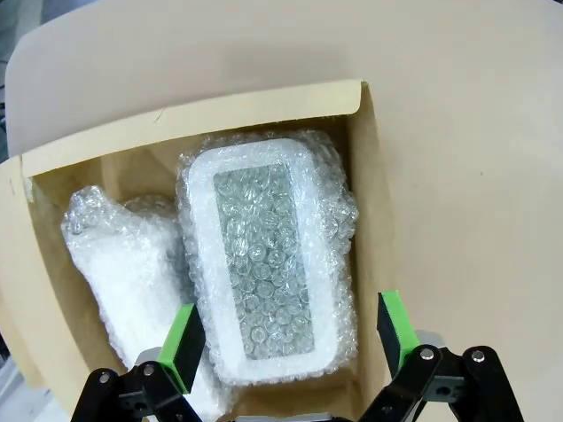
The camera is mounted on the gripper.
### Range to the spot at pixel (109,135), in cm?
Roughly 12.7 cm from the viewpoint.

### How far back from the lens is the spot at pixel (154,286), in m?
The camera is 0.160 m from the spot at pixel (154,286).

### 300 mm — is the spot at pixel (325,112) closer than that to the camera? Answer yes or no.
yes

